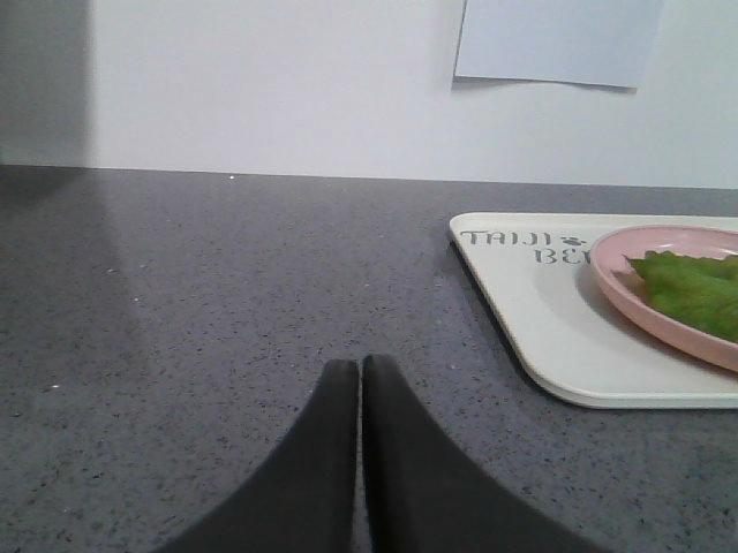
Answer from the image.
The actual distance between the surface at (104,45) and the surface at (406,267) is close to 0.413 meters.
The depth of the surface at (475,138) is 0.668 meters.
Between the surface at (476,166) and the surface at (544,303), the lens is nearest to the surface at (544,303).
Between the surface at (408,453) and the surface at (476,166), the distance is 0.630 meters.
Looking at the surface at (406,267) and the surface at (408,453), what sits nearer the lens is the surface at (408,453).
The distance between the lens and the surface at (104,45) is 0.606 meters.
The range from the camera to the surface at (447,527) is 0.063 meters.
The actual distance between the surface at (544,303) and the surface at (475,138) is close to 0.320 meters.
